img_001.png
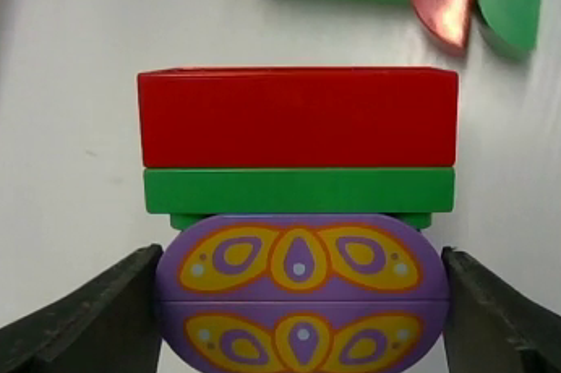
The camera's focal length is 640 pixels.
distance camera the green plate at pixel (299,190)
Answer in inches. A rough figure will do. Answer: The camera is 5 inches from the green plate at pixel (299,190).
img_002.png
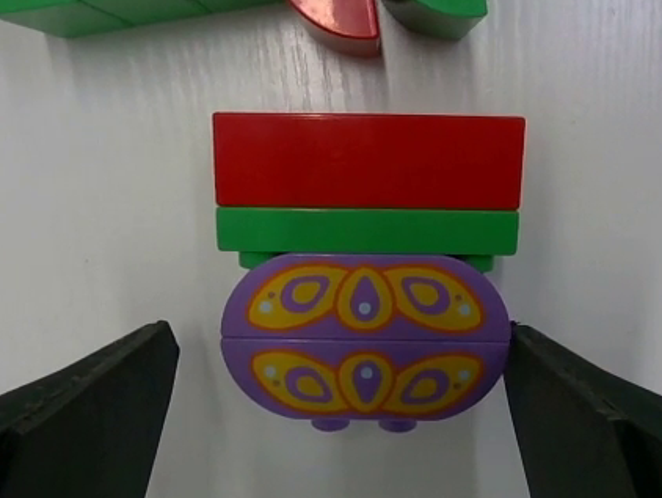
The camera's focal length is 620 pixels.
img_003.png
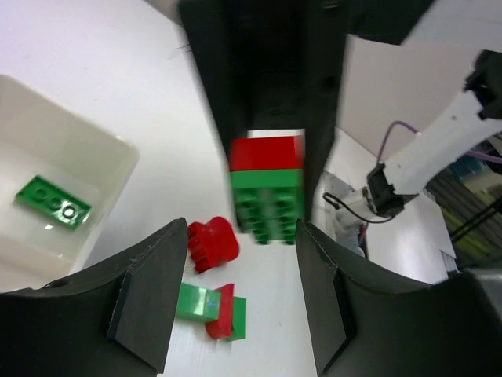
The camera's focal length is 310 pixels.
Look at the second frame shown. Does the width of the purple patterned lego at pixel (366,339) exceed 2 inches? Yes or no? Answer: no
